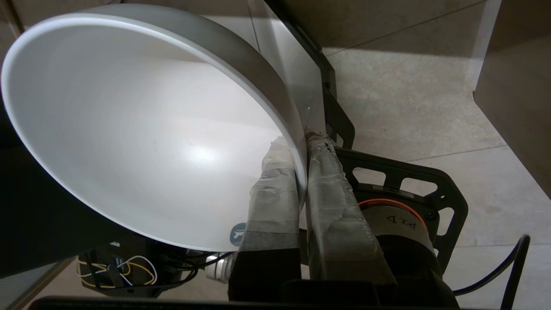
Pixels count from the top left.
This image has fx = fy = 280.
1. The floor tiles at [409, 99] — depth?
Looks like 26.2 in.
2. Estimate how far the floor tiles at [409, 99] lies from pixel [454, 91] in the physical scene.
About 3.8 in.
3. which of pixel [448, 58] and pixel [431, 226] does the camera see from farther away
I'd go with pixel [448, 58].
4. So how far away from us is pixel [454, 91] in this picture?
About 24.7 in.
5. Tell me how far into the scene pixel [405, 218] sits, measured from the camera.
Looks like 10.2 in.
6. What's the depth to pixel [448, 33]?
Somewhere near 22.6 in.
7. Estimate how far pixel [533, 104] lies from pixel [347, 52] in the physical scene.
14.8 in
8. Determine whether pixel [533, 104] is positioned farther from the camera than pixel [347, 52].
No.
